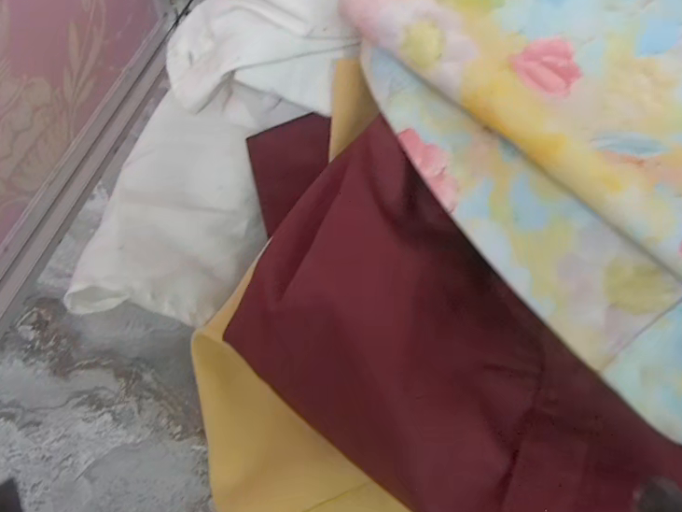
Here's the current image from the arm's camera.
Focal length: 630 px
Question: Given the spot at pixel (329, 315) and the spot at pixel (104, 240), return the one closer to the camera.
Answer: spot at pixel (329, 315)

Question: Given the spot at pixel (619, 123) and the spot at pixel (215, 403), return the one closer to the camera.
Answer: spot at pixel (619, 123)

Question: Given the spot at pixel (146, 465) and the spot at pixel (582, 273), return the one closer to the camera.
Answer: spot at pixel (582, 273)

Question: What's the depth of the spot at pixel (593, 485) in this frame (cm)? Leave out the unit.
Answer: 23.3

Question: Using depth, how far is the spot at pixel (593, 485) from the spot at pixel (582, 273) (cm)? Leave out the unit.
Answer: 6.8

